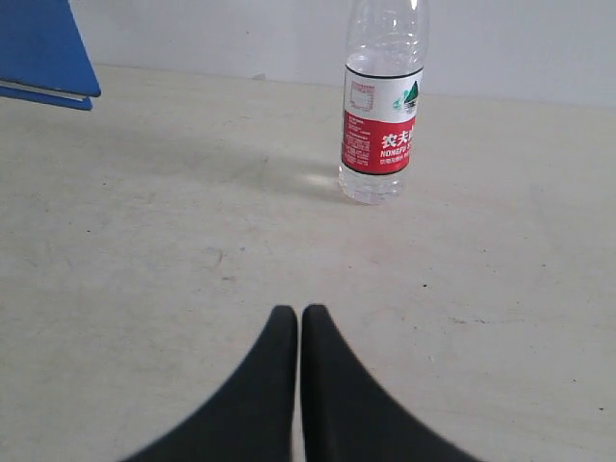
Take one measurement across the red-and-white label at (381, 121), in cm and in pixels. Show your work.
Real span ≈ 6.0 cm
Endpoints: (344, 120), (414, 123)
Span in the image = √((414 - 344)² + (123 - 120)²) = 70 px
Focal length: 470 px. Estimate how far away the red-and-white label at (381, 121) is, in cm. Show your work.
Distance from the camera = focal length × real span / span in the image = 470 × 6.0 / 70 = 40.3 cm
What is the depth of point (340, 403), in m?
0.074
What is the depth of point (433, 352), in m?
0.311
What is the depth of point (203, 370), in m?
0.300
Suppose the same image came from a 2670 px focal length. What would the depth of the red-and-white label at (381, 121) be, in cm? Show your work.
Distance from the camera = focal length × real span / span in the image = 2670 × 6.0 / 70 = 228.9 cm
